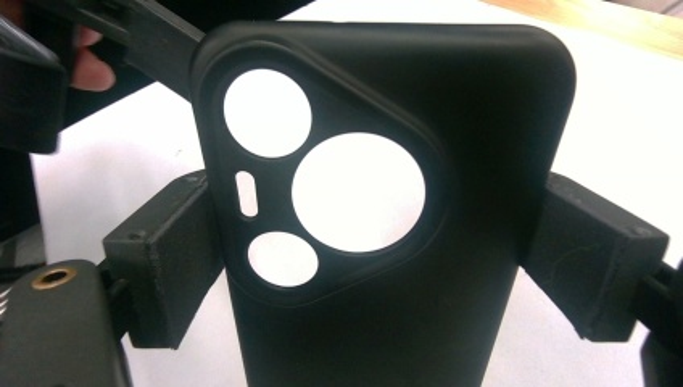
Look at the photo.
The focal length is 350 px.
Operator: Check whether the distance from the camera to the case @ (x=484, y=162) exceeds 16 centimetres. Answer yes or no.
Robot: No.
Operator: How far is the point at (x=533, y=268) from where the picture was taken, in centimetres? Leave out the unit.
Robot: 8.1
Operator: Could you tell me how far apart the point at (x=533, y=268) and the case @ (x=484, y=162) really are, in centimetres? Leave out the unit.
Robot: 3.2
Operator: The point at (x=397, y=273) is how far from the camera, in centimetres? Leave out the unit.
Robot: 7.9
